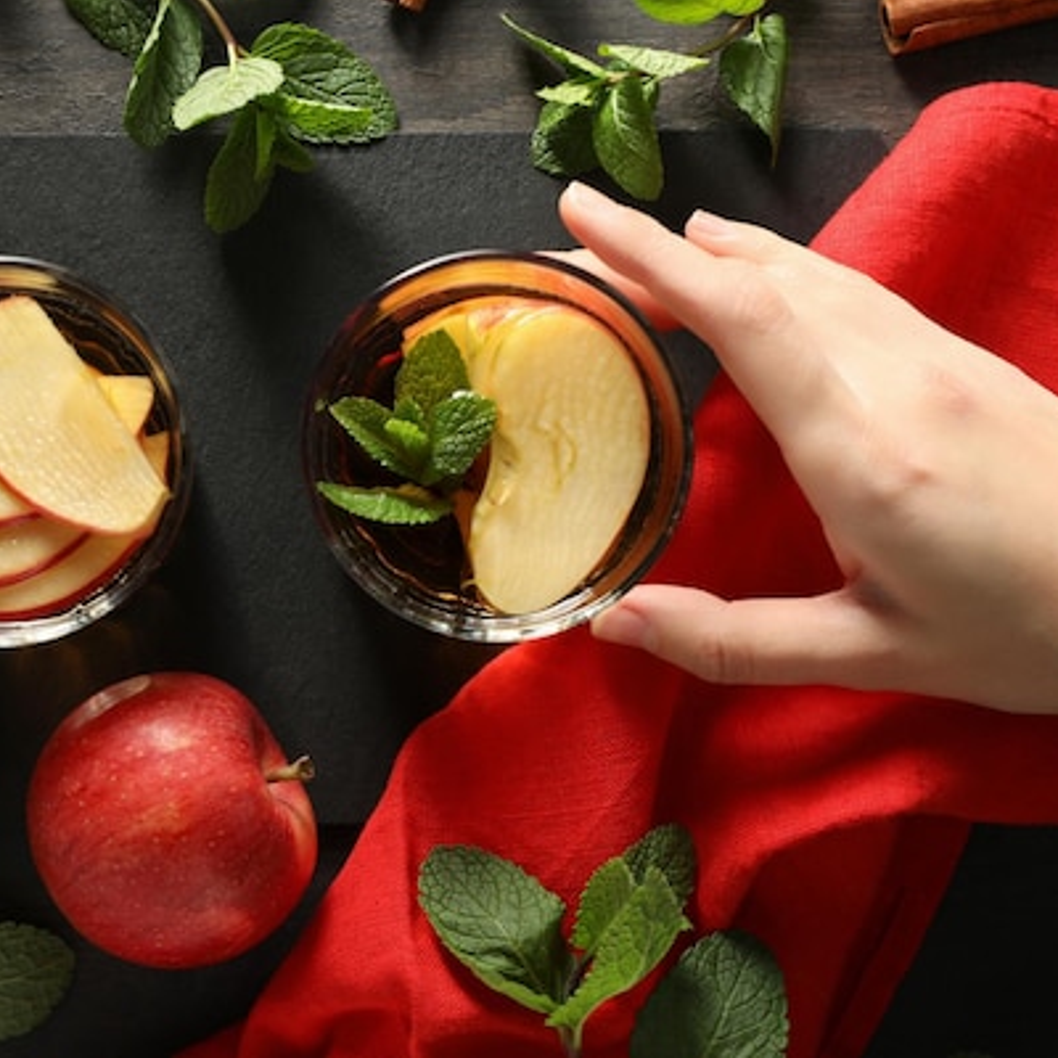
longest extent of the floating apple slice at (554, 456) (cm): 6.8
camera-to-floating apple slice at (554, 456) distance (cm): 65.9
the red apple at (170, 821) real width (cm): 6.7
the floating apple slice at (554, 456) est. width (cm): 3.5
